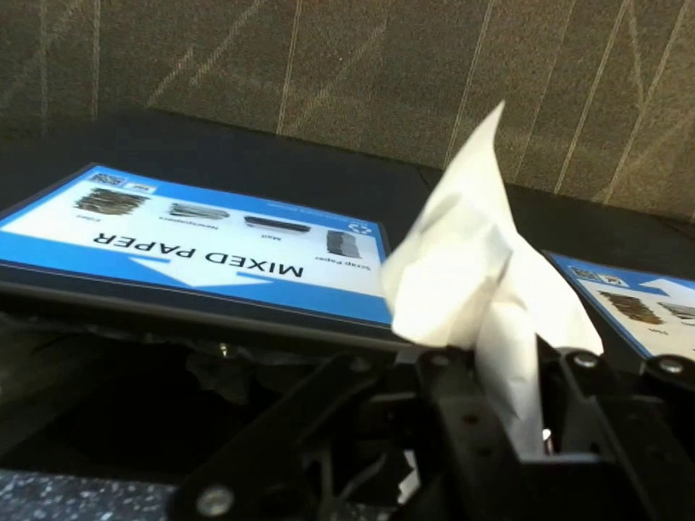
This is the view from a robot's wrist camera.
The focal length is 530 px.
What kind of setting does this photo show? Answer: It shows a waste sorting area with black recycling bins that have blue and white labels.
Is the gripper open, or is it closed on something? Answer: closed on something
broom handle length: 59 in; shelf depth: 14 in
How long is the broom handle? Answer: 59 in
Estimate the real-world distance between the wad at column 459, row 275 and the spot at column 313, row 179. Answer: 53.0 centimetres
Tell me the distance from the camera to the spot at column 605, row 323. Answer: 43.1 centimetres
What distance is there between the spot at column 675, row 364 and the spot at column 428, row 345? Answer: 6.0 centimetres
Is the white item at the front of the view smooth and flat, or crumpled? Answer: crumpled
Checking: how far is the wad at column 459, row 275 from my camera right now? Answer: 14.8 centimetres
